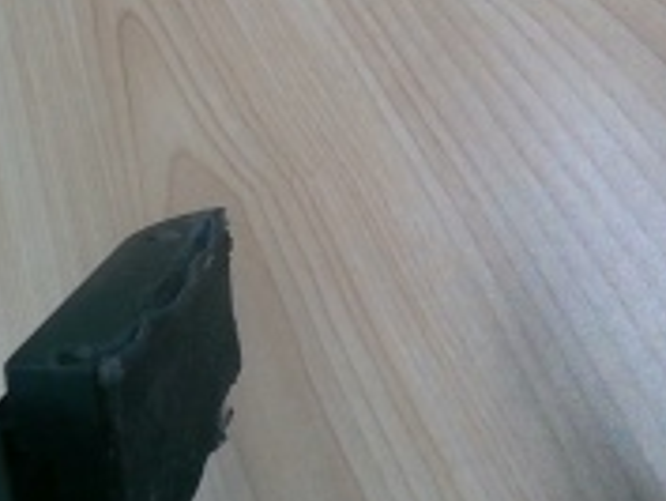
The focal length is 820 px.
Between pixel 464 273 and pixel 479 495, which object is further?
pixel 464 273

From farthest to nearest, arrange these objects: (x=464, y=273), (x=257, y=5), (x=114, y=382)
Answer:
(x=257, y=5), (x=464, y=273), (x=114, y=382)

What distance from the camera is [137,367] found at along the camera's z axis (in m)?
0.074

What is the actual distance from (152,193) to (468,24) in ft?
0.304

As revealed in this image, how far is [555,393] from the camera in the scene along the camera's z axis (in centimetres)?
16.1

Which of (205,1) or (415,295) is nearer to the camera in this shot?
(415,295)

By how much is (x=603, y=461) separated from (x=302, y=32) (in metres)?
0.138

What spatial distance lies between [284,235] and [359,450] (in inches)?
2.17

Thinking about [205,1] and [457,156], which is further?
[205,1]

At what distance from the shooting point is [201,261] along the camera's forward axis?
9.2 centimetres

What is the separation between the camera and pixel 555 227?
7.00 inches

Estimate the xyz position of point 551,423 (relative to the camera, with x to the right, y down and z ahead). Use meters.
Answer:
(0.043, 0.034, 0.159)

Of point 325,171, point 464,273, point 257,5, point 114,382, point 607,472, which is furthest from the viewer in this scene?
point 257,5

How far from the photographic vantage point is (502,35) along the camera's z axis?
20.7 cm

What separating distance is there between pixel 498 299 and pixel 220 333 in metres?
0.089

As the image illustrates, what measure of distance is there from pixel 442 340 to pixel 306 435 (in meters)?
0.034

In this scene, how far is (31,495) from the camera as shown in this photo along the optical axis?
0.072 metres

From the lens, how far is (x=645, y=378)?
157mm

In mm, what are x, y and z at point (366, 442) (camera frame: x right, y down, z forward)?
(7, 39, 167)

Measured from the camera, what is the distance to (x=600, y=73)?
194 mm

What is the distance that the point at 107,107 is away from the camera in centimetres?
23.2

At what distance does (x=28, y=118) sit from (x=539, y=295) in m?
0.152

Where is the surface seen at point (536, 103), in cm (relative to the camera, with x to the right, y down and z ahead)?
(5.0, -3.6, 19.4)
